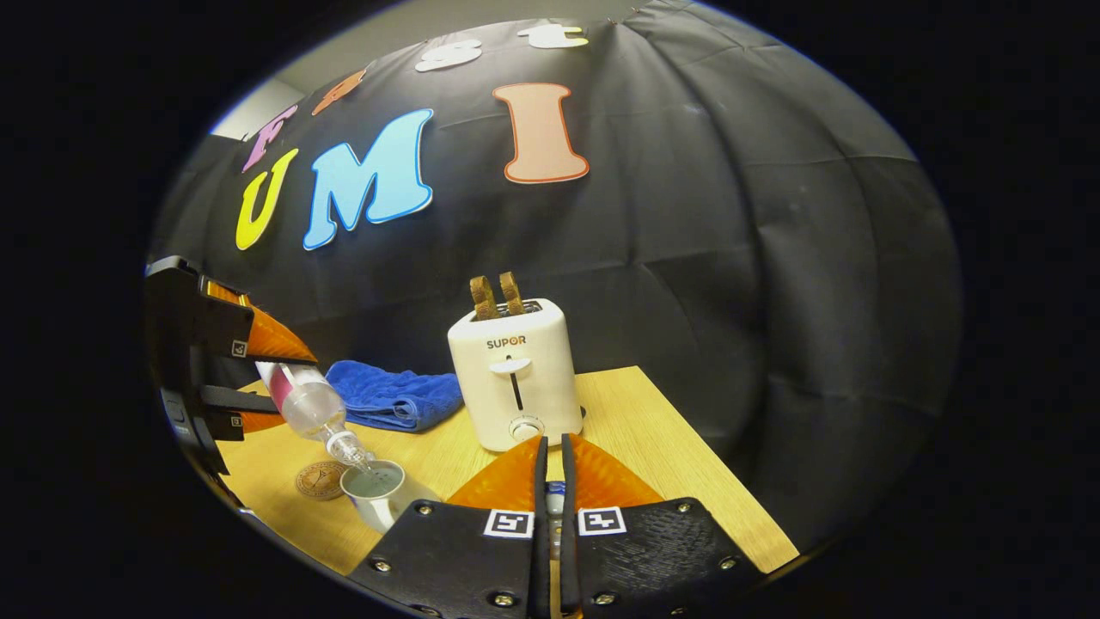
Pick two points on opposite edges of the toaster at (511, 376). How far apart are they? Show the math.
Physical size ~ 11.4 cm
Endpoints: (459, 387), (573, 365)
Size in the image = sqrt((573 - 459)**2 + (387 - 365)**2) = 116 px
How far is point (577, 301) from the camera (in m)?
0.479
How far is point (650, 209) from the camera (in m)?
0.432
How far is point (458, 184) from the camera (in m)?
0.419
